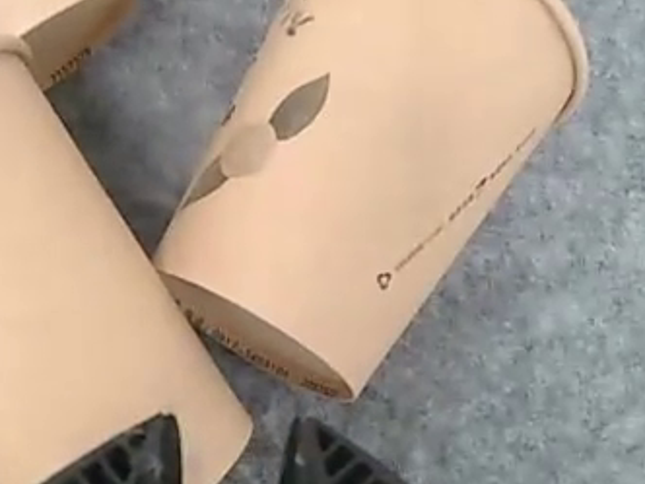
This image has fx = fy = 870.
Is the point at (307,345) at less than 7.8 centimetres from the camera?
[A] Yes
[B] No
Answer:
[B] No
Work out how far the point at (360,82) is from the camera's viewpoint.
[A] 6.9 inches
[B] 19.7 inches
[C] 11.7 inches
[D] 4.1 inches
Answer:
[A] 6.9 inches
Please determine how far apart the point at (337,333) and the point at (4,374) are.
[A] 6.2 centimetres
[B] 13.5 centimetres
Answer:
[A] 6.2 centimetres
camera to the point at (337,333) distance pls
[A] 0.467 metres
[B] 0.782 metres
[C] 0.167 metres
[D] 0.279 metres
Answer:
[C] 0.167 metres
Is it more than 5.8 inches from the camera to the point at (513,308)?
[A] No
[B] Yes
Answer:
[B] Yes
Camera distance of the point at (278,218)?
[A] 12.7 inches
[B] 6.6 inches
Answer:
[B] 6.6 inches
